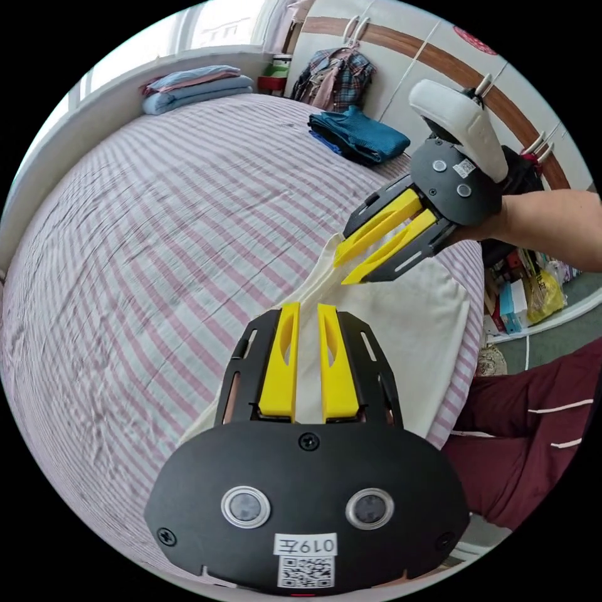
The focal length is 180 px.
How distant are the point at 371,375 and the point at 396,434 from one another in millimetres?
31

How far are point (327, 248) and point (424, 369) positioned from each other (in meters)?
0.269

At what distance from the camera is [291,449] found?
43mm

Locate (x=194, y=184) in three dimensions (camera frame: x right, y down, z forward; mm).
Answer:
(-225, -246, 271)

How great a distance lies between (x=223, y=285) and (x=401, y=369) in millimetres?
299

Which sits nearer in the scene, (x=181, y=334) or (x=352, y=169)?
(x=181, y=334)

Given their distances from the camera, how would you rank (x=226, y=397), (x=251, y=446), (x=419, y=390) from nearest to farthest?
(x=251, y=446) < (x=226, y=397) < (x=419, y=390)

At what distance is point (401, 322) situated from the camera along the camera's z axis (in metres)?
0.268

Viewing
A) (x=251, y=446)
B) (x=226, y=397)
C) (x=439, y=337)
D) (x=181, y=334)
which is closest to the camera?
(x=251, y=446)

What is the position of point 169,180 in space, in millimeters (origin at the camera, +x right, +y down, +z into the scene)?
(-295, -274, 261)

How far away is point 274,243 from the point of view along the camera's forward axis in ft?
0.877

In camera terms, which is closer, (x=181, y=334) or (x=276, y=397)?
(x=276, y=397)

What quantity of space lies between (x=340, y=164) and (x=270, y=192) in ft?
0.810

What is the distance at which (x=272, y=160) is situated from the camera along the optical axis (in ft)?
1.106

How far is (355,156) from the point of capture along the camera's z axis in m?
0.388

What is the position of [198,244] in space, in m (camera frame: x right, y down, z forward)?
(-0.165, -0.095, 0.240)

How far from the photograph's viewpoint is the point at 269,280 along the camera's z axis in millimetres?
246

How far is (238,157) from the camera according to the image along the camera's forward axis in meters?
0.319

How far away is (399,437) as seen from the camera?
44 mm

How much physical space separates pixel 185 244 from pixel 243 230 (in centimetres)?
9.8

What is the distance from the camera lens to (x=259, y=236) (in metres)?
0.266

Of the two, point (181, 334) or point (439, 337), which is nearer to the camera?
point (181, 334)

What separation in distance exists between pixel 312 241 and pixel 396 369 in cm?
24.7
